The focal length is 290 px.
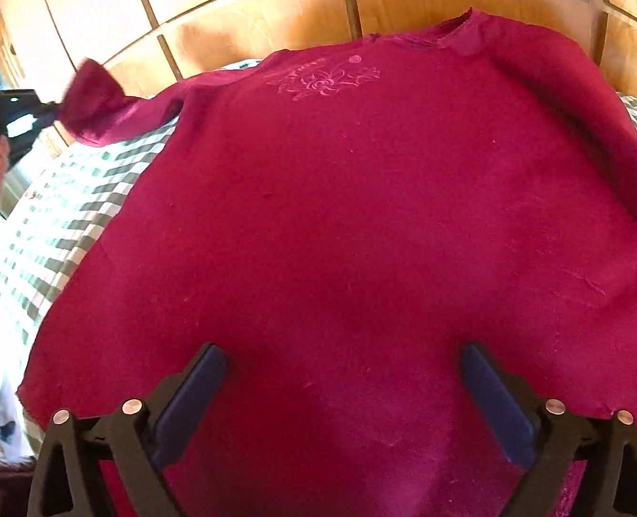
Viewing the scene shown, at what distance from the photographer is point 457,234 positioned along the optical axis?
119 mm

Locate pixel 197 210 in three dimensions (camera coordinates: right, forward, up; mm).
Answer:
(-71, 162, 28)

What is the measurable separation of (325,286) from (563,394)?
104 mm

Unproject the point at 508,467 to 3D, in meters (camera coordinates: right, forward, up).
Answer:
(0.061, 0.064, -0.069)

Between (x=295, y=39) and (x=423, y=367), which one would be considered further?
(x=295, y=39)

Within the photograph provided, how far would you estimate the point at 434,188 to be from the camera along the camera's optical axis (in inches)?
5.33

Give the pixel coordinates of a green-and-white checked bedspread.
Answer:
(82,214)

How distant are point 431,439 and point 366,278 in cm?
6.5

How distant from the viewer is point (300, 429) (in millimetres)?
88

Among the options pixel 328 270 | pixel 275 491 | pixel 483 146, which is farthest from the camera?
pixel 483 146

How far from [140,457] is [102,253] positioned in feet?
0.57

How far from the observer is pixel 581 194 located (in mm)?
115

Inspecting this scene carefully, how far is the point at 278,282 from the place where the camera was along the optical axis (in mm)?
123

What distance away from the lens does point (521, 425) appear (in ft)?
0.17

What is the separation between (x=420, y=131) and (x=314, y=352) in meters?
0.14

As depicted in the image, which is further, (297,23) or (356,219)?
(297,23)

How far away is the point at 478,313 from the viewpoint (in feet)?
0.32

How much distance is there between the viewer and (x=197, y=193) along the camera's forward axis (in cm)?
17.2
